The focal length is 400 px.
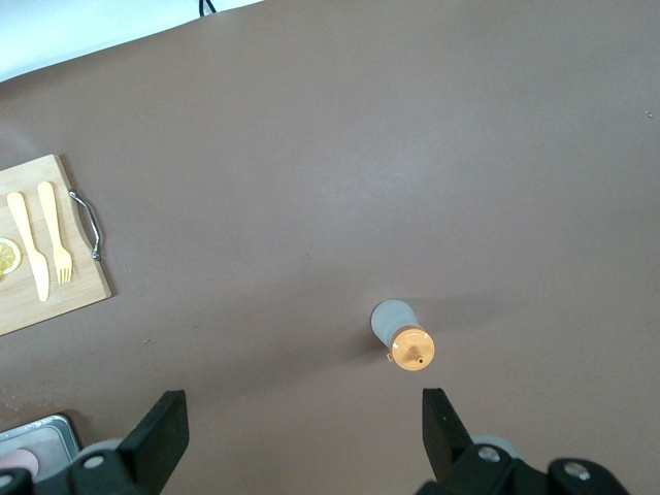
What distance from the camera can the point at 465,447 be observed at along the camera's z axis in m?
0.112

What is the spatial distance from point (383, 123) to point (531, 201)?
0.270 m

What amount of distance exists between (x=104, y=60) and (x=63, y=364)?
0.494 meters

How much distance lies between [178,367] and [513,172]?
24.62 inches

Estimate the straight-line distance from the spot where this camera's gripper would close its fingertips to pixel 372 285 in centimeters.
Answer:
48.6

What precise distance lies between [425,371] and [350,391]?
12.7cm

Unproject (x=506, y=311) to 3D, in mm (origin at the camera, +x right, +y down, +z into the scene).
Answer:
(284, 102, 648)

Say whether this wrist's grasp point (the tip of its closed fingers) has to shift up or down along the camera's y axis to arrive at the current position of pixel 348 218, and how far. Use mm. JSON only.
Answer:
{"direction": "up", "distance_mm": 109}

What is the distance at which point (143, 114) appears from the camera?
0.627 metres

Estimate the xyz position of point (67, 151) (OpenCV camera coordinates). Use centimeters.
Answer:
(-42.1, -15.6, 62.8)

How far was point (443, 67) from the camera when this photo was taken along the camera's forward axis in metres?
0.626

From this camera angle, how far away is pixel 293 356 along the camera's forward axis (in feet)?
2.128

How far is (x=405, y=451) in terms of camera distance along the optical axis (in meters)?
0.659

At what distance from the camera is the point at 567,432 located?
66.0cm

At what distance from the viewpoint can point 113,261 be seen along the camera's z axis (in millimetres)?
638

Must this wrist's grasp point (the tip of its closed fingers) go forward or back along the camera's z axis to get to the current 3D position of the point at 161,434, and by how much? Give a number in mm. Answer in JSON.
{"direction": "back", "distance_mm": 39}

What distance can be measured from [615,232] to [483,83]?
324mm

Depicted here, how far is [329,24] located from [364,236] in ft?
1.108

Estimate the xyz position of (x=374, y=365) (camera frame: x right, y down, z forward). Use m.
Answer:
(0.069, 0.190, 0.651)

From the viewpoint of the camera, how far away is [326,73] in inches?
24.62

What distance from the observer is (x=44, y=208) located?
2.026 feet

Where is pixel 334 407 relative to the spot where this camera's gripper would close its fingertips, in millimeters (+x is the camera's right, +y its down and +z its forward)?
(14, 201, 490)
